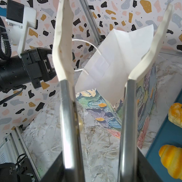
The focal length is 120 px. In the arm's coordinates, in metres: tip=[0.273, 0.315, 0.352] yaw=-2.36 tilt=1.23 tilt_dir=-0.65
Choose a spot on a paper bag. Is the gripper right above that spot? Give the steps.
Paper bag: pixel (116, 60)
Spot straight below the gripper: (99, 150)
Offset right in the picture ≈ 0.008 m
Offset up in the picture ≈ 0.253 m
Picture right, in the arm's axes = (cos(yaw), sin(yaw)) = (cos(-2.36), sin(-2.36)) = (-0.710, -0.704)
Picture up, in the arm's axes = (-sin(yaw), cos(yaw)) = (0.704, -0.710)
Move = offset right · picture right + offset up · picture up = 0.008 · (-0.710, -0.704) + 0.253 · (0.704, -0.710) = (0.172, -0.185) m
Goal = tip + move = (0.273, 0.315) + (0.172, -0.185) = (0.445, 0.130) m
Length of the move = √(0.172² + (-0.185)²) = 0.253 m
Lined up (within 0.02 m)? 0.253 ≥ 0.02, so no
